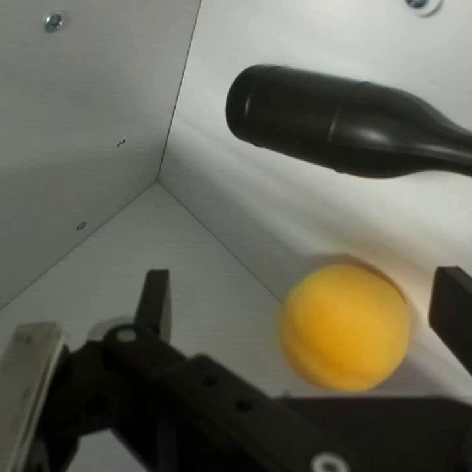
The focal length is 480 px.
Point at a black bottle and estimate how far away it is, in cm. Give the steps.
Location: (367, 121)
Edge pixels: (371, 178), (390, 87)
Apparent size = sqrt((390 - 371)**2 + (178 - 87)**2) = 93 px
Actual size ~ 3.4 cm
Depth = focal length * actual size / apparent size = 480 * 3.4 / 93 = 17.5 cm
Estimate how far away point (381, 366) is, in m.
0.242
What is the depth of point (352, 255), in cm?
26.1
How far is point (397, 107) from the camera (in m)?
0.173
